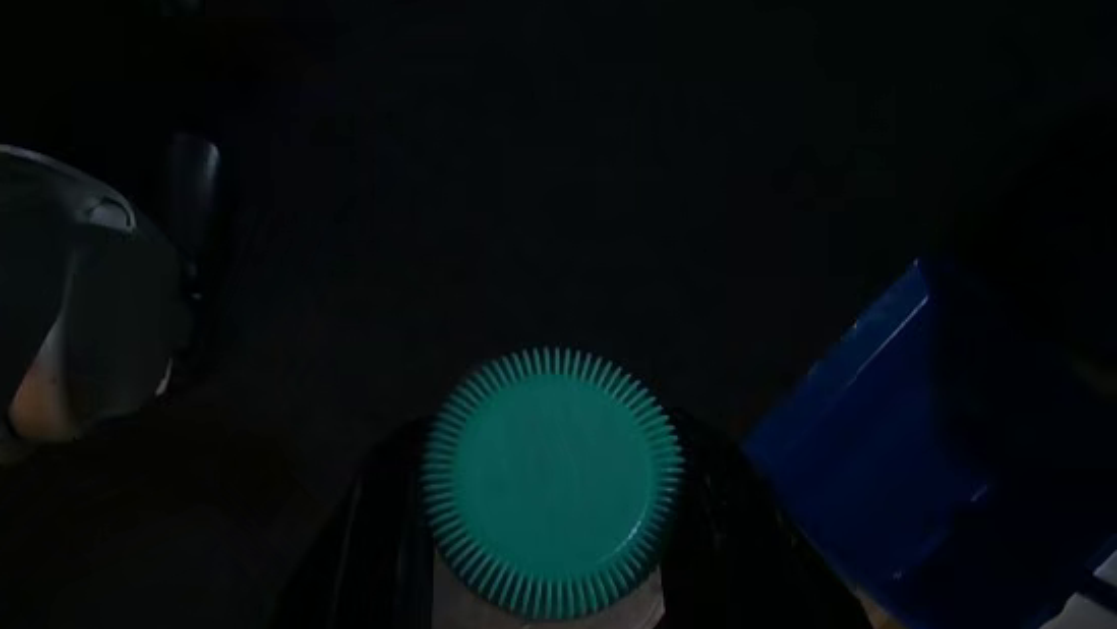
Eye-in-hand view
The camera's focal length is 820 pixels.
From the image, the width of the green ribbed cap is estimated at 1 inch.
